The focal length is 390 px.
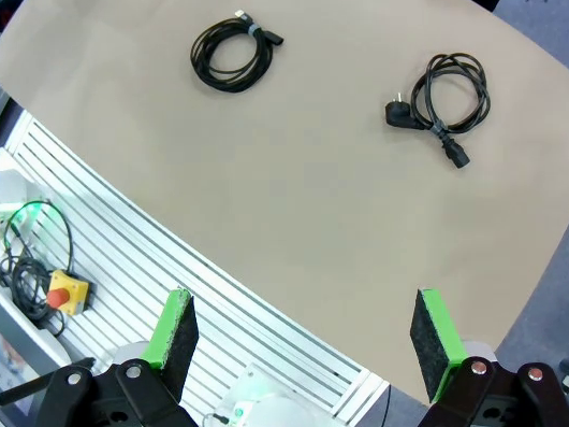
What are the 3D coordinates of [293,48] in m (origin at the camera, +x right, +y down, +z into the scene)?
(0.014, -0.258, 0.579)

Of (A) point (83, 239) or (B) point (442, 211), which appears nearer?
(B) point (442, 211)

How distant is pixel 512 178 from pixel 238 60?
0.47 m

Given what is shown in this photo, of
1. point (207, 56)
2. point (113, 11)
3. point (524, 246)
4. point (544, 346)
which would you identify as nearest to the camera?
point (524, 246)

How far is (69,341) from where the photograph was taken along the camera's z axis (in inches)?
30.61

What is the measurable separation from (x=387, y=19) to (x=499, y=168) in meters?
0.29

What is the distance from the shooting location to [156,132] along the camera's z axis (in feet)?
1.99

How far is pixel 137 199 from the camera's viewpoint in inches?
23.75

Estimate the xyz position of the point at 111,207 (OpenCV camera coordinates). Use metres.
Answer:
(-0.365, -0.012, 0.769)

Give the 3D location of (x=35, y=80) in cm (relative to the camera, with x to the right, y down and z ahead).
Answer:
(-51.3, -27.0, 65.7)

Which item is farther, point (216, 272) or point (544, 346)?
point (544, 346)

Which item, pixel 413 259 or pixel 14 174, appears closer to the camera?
pixel 413 259

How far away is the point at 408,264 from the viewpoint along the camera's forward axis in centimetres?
53.8

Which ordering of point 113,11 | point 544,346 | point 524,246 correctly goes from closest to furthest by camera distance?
point 524,246 → point 113,11 → point 544,346

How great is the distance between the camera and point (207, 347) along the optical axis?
0.72 m

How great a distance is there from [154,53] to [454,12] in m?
0.52

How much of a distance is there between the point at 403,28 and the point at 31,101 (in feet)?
2.35

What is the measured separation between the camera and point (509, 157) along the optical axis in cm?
52.2

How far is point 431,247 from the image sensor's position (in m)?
0.54

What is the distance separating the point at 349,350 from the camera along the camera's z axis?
21.40 inches

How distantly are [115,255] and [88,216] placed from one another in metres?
0.11

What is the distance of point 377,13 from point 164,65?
1.195ft

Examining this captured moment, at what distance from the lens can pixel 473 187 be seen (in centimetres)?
52.9
